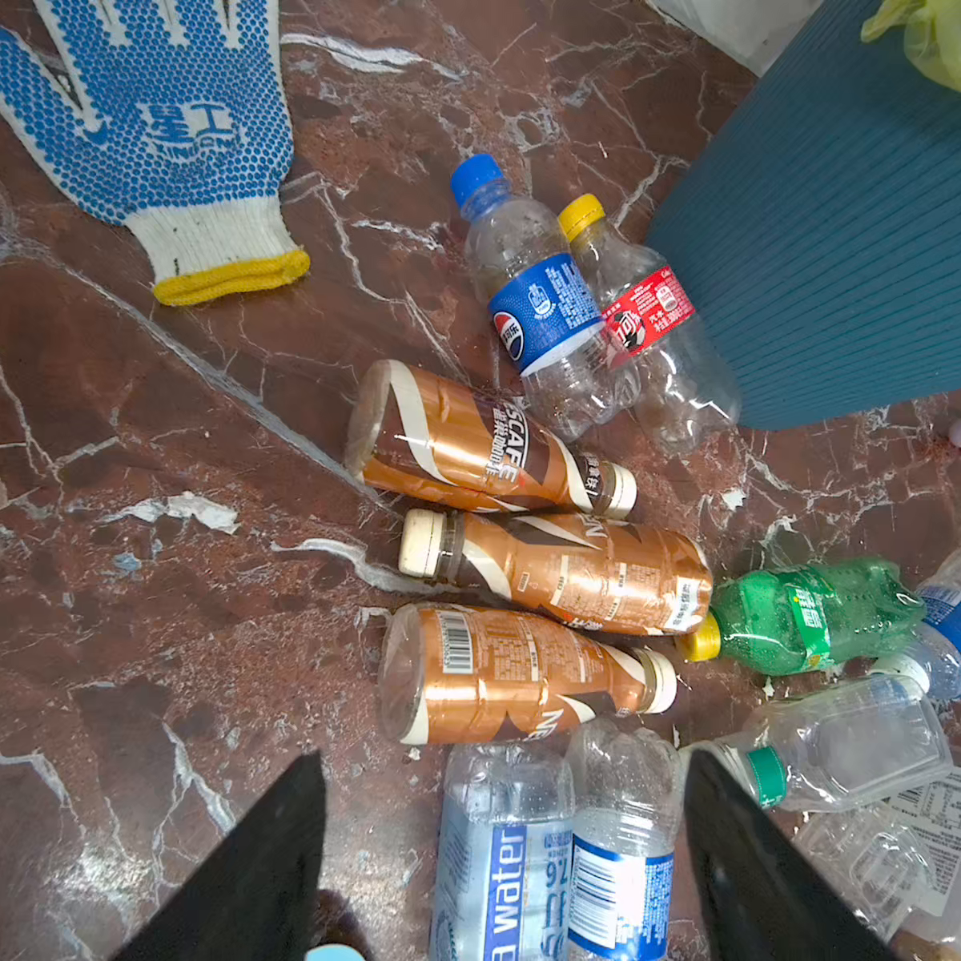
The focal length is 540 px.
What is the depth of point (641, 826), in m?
0.26
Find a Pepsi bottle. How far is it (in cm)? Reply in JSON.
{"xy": [536, 306], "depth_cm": 29.1}
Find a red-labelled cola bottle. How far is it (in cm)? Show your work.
Position in the image: (644, 322)
Opposite edges: (572, 201), (708, 436)
Apparent size = sqrt((708 - 572)^2 + (436 - 201)^2) = 272 px
Physical size ≈ 15.7 cm
Distance from the camera = focal length * physical size / apparent size = 540 * 15.7 / 272 = 31.2 cm
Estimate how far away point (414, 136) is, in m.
0.34
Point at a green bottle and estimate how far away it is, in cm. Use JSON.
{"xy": [812, 614], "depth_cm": 32.6}
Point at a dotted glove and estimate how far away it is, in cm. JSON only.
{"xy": [163, 126], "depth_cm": 27.9}
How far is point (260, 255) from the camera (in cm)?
28.4
